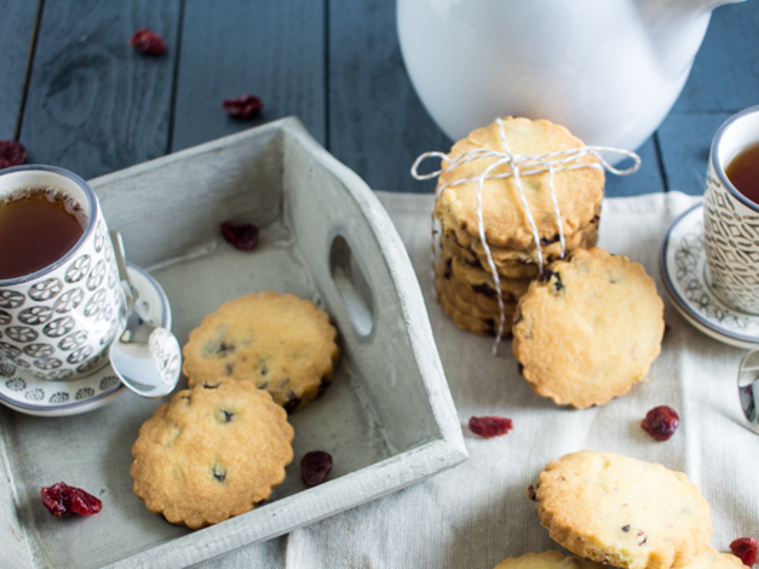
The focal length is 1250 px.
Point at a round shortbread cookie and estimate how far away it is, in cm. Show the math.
Location: (622, 511)
Opposite edges: (530, 487), (709, 534)
Size in the image = √((709 - 530)² + (534 - 487)²) = 185 px
Physical size ≈ 7.7 cm
Depth = focal length · physical size / size in the image = 1250 · 7.7 / 185 = 52.0 cm
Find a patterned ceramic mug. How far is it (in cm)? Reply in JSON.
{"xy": [42, 297], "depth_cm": 50.4}
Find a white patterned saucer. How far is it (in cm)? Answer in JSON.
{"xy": [67, 390], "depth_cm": 55.8}
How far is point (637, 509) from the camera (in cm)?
51.5
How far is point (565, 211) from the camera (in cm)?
54.9
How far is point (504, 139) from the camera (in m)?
0.557
